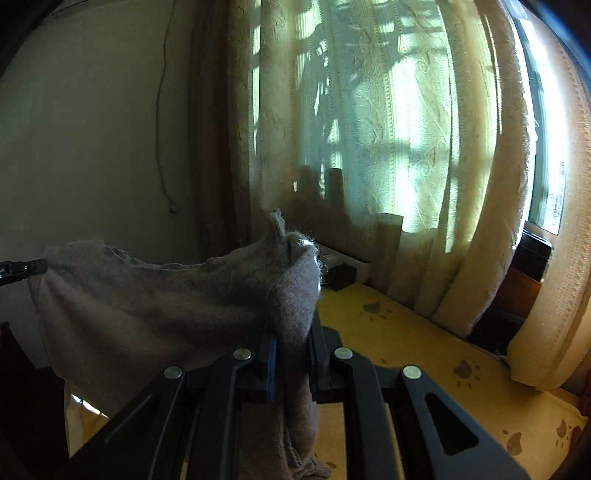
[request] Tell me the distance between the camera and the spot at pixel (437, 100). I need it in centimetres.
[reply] 24.4
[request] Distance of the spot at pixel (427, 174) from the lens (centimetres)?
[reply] 31.7
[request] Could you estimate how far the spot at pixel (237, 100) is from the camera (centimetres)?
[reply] 61.3
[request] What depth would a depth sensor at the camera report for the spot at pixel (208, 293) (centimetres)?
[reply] 15.2
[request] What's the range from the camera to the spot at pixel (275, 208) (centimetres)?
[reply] 67.6
